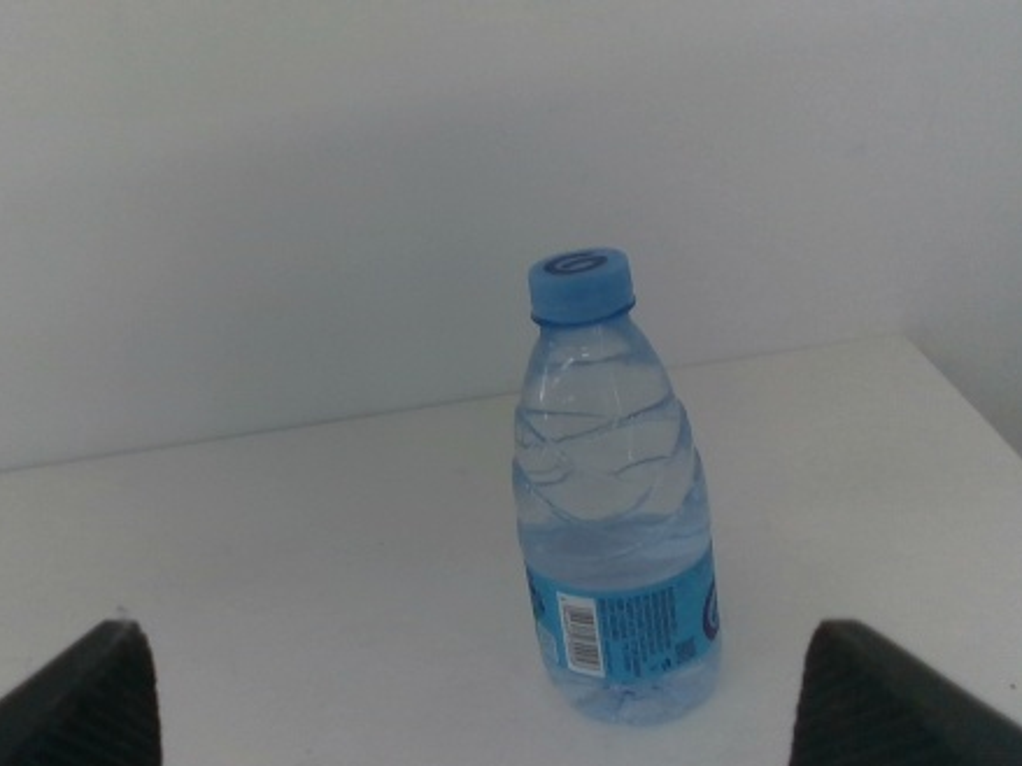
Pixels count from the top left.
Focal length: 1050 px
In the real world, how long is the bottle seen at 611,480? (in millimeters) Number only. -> 163
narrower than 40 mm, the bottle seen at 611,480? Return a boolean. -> false
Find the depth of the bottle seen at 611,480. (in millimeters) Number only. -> 331
